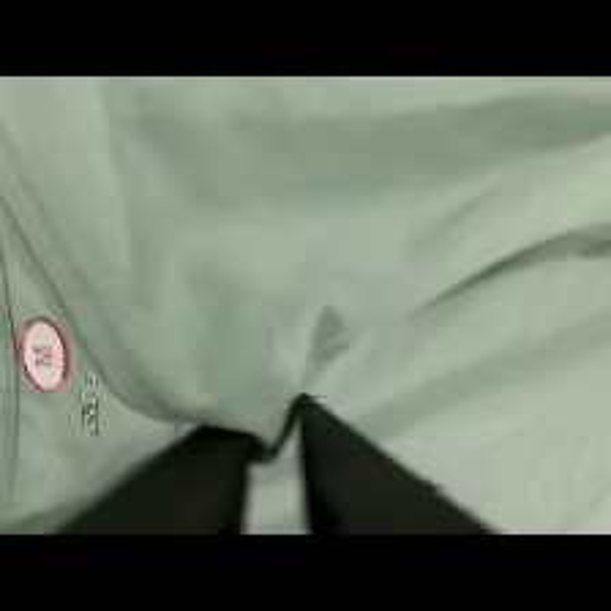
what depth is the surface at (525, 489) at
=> Estimated at 13.8 in.
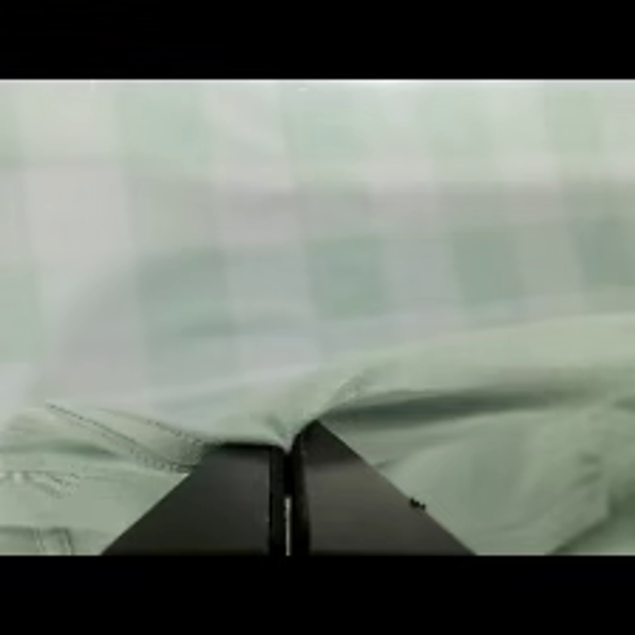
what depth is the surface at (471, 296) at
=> Estimated at 13.4 in.
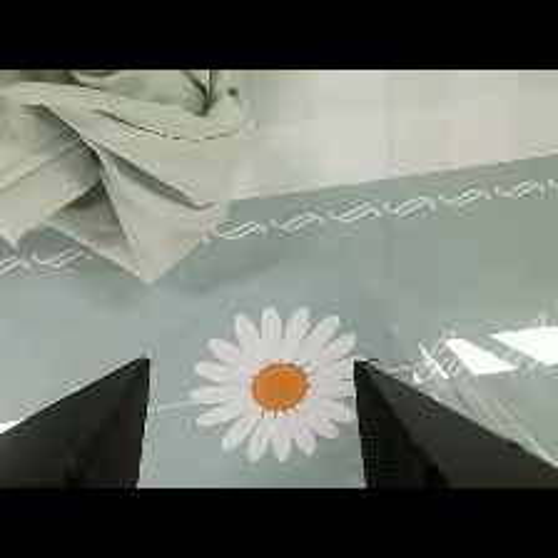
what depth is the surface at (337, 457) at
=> Estimated at 16.8 in.
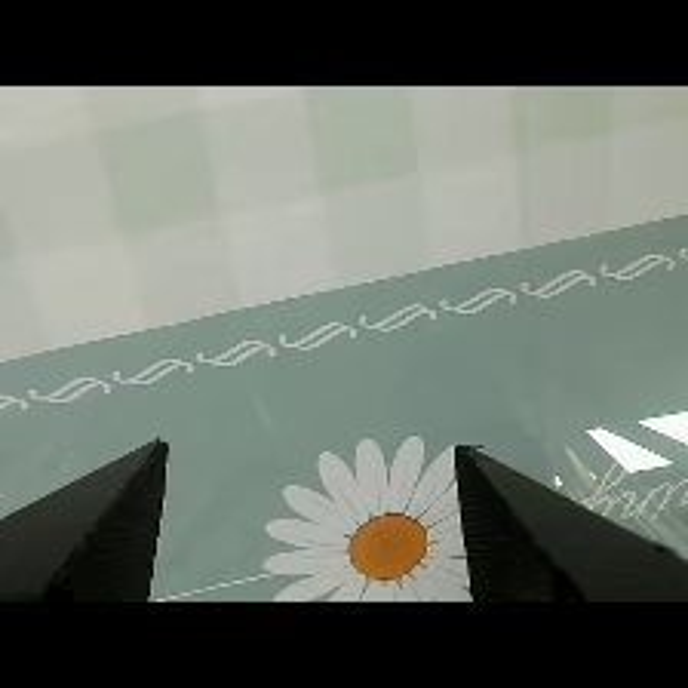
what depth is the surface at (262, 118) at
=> Estimated at 10.8 in.
